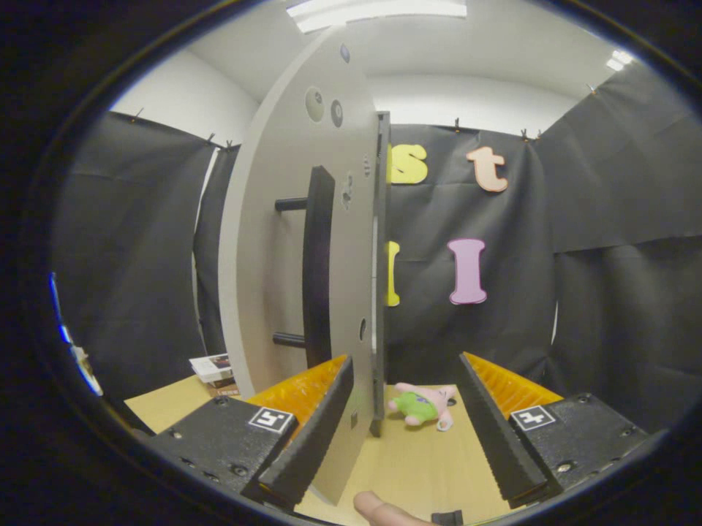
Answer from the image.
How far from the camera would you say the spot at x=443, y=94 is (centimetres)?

~131.7 cm

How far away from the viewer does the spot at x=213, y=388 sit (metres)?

~0.609 m

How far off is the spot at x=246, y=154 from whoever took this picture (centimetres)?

~15.3 cm

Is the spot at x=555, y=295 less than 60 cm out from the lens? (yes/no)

no

